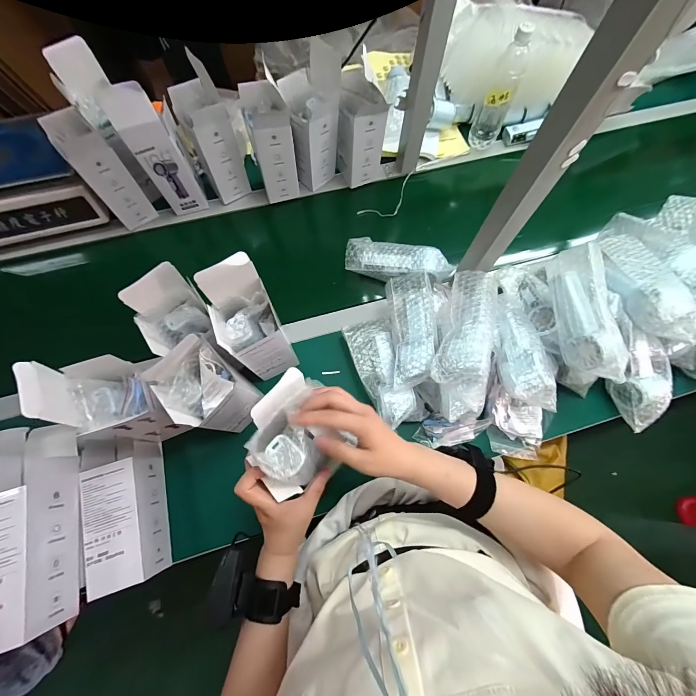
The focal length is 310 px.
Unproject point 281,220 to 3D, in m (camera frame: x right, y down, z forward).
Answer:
(-0.164, -0.317, 0.771)

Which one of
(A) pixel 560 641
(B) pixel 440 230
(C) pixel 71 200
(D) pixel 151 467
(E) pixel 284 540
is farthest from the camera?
(B) pixel 440 230

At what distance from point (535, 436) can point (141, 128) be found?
2.744 ft

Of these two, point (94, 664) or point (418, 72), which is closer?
point (418, 72)

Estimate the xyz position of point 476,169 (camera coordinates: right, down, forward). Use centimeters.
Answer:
(34.8, -48.5, 84.3)

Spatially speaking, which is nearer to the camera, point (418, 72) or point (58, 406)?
point (58, 406)

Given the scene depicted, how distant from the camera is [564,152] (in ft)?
1.10

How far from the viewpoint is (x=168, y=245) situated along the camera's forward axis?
2.651 feet

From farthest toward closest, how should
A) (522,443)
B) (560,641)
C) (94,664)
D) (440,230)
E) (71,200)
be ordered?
(94,664) → (440,230) → (71,200) → (522,443) → (560,641)

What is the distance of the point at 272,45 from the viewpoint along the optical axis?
50.79 inches

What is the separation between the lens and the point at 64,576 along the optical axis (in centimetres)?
38.2

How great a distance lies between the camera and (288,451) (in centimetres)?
31.2

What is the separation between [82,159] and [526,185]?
701 millimetres

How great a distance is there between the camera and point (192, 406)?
390mm

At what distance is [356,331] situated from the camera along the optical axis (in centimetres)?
55.9

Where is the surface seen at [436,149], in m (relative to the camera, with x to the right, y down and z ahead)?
(0.210, -0.471, 0.738)

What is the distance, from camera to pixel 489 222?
0.46m

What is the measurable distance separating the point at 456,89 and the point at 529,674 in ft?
3.17

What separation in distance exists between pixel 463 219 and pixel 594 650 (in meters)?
0.99

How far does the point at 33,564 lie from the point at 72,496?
82mm

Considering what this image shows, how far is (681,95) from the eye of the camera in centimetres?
92.4

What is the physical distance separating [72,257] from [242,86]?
563mm

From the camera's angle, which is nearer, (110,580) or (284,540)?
(284,540)
